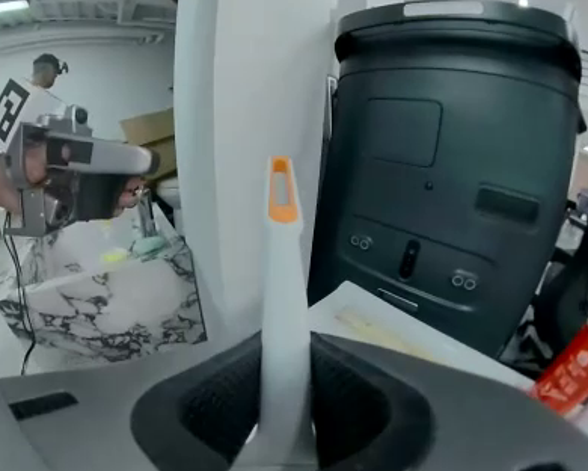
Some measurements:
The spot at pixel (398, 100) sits 15 inches from the camera.
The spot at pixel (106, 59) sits 82 inches from the camera.
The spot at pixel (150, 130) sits 49 inches from the camera.
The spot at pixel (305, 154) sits 17 inches from the camera.
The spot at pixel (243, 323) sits 19 inches from the camera.
